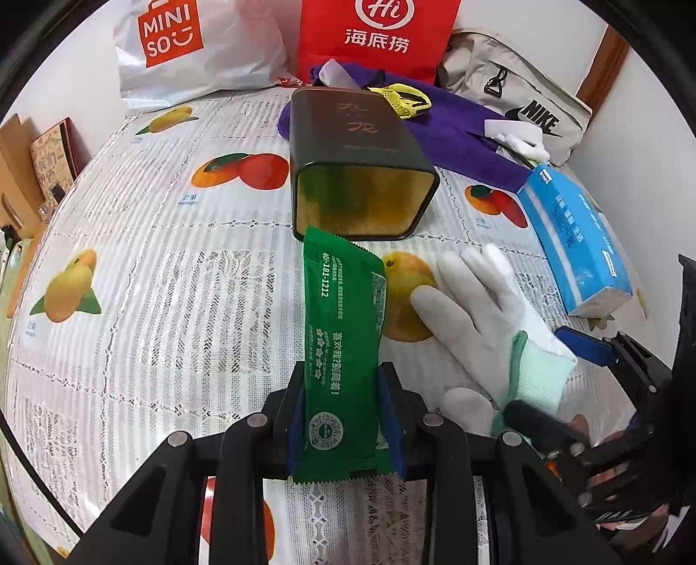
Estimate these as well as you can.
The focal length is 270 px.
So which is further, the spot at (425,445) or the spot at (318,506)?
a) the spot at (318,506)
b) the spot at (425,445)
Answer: a)
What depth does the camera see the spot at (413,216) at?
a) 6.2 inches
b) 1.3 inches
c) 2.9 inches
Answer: a)
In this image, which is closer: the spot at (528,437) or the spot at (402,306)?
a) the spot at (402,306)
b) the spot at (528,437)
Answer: b)
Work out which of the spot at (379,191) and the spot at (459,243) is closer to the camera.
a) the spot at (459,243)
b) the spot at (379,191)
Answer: b)
